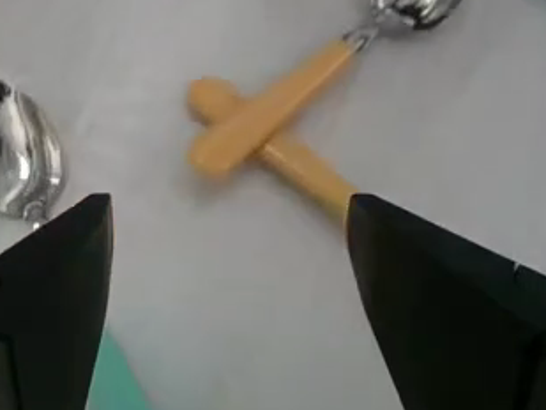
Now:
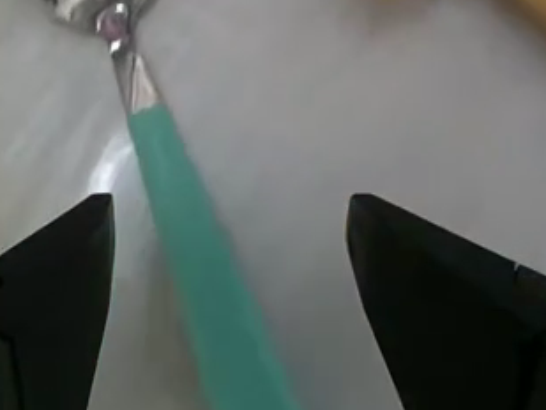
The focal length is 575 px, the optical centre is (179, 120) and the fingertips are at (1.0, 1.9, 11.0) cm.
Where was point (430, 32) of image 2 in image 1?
[234, 205]
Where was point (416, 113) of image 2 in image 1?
[229, 259]
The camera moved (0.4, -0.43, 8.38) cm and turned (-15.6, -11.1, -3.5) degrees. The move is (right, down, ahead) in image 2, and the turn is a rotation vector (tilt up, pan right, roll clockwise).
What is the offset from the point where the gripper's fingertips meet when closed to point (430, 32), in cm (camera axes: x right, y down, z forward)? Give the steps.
Same point in image 1: (234, 205)
Lens distortion: small
With the camera's turn undone = (234, 205) rotated by (15.6, 11.1, 3.5) degrees = (350, 54)
Shift in x = 350 - 430 = -80 px
Pixels from centre = 350 - 179 = 171 px
Depth = (focal length * move right - pixels from centre * move ahead) / shift = (575 * 0.4 - 171 * 8.38) / (-80) = (230 - 1432.98) / (-80) = -1202.98 / (-80) = 15.0 cm
Right of the camera = (x - centre x) * depth / focal length = (430 - 179) * 15.0 / 575 = 6.5 cm
Down from the camera = (y - centre y) * depth / focal length = (32 - 120) * 15.0 / 575 = -2.3 cm
From the fingertips = (right, down, depth) - fingertips = (6.5, -2.3, 15.0) - (1.0, 1.9, 11.0) = (5.5, -4.2, 4.0) cm
Would closing now pinch that exact spot? no
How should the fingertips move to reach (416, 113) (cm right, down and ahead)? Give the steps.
Same point in image 1: (229, 259)
Lens distortion: small
With the camera's turn undone = (229, 259) rotated by (15.6, 11.1, 3.5) degrees = (338, 108)
Shift in x = 338 - 416 = -78 px
Pixels from centre = 338 - 179 = 159 px
Depth = (focal length * move right - pixels from centre * move ahead) / shift = (575 * 0.4 - 159 * 8.38) / (-78) = (230 - 1332.42) / (-78) = -1102.42 / (-78) = 14.1 cm
Right of the camera = (x - centre x) * depth / focal length = (416 - 179) * 14.1 / 575 = 5.8 cm
Down from the camera = (y - centre y) * depth / focal length = (113 - 120) * 14.1 / 575 = -0.2 cm
From the fingertips = (right, down, depth) - fingertips = (5.8, -0.2, 14.1) - (1.0, 1.9, 11.0) = (4.8, -2.1, 3.1) cm
Would closing now pinch that exact spot? no
